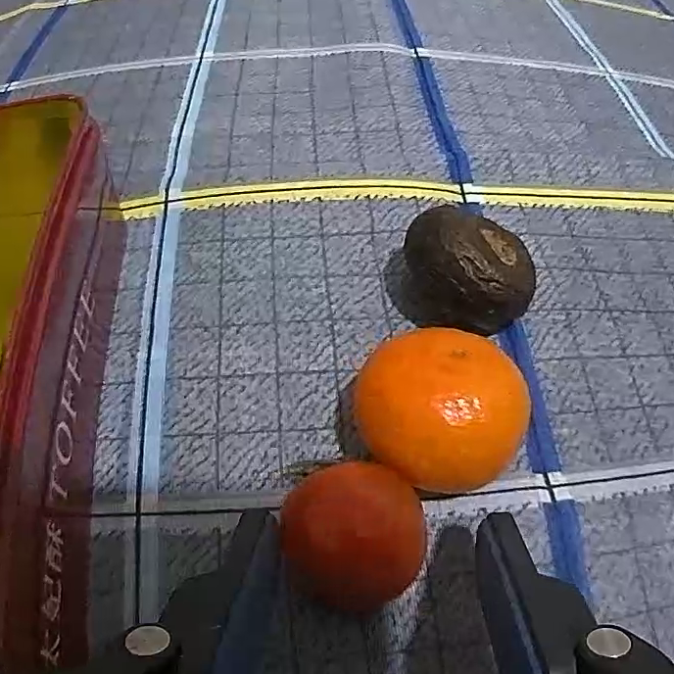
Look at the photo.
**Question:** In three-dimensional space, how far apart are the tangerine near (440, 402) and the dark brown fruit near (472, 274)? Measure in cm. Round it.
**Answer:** Roughly 4cm.

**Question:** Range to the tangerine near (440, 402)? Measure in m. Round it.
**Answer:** Roughly 0.12m.

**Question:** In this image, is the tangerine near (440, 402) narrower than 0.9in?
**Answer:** Nope.

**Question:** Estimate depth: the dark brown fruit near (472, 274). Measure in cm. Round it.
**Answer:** Roughly 15cm.

